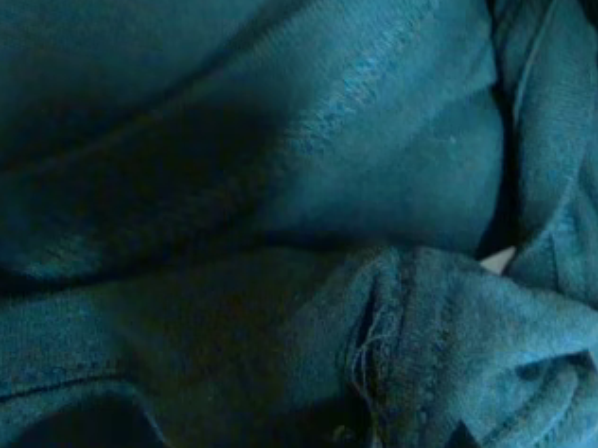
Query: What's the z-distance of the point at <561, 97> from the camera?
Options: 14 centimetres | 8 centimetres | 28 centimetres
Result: 14 centimetres
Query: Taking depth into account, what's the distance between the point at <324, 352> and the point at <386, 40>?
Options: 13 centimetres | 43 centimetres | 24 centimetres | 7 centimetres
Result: 7 centimetres
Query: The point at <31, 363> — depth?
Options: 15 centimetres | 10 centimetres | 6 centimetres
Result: 15 centimetres
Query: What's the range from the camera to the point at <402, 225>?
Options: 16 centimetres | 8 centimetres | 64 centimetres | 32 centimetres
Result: 16 centimetres
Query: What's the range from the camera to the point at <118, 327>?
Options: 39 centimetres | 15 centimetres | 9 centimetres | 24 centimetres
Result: 15 centimetres
